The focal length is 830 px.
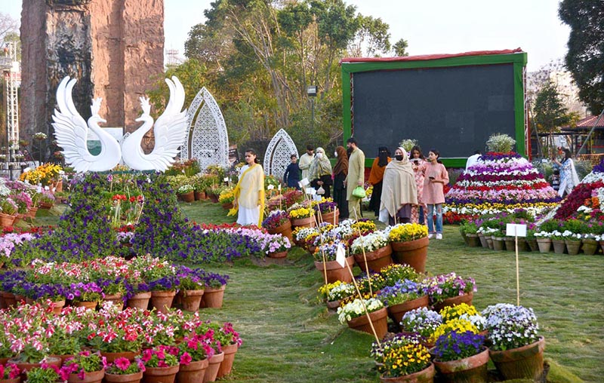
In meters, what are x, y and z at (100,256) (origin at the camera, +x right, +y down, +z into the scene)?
(-2.94, 0.95, 12.06)

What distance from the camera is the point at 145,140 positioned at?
139 ft

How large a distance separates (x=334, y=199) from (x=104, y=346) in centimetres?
1174

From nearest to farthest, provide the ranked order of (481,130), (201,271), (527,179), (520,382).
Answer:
(520,382)
(201,271)
(527,179)
(481,130)

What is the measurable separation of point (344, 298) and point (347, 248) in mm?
1771

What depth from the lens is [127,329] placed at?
6.17 metres

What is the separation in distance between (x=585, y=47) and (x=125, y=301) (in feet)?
112

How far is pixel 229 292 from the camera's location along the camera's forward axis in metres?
10.2

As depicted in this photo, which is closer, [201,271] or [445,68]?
[201,271]

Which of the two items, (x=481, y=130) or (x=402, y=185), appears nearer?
(x=402, y=185)

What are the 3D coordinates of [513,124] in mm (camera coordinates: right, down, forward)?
(5679, -1792, 22172)

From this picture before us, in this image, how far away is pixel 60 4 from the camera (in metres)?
41.0

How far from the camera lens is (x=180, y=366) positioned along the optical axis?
5.69 m

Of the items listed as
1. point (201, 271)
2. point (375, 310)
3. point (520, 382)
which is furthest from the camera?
point (201, 271)

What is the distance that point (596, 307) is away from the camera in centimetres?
825

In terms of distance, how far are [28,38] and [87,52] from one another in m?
4.00

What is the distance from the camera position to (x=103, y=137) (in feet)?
47.5

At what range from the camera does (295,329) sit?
26.0ft

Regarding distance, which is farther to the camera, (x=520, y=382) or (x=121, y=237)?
(x=121, y=237)

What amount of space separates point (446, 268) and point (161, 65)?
35327 millimetres

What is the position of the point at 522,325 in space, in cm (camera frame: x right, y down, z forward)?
(146, 89, 547)

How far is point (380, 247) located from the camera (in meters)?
9.33

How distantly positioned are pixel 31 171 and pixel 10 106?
17.7 meters
